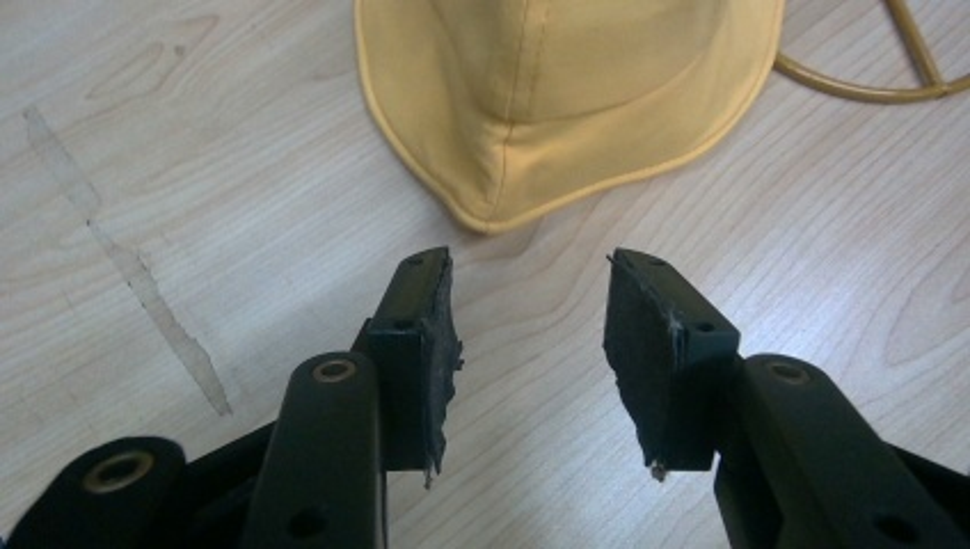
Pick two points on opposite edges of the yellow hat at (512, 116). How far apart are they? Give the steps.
Real size ≈ 14.4 cm
Endpoints: (374, 116), (742, 116)
Size in the image = 742 − 374 = 368 px
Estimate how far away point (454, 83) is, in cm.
16.1
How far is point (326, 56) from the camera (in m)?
0.207
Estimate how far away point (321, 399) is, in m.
0.066
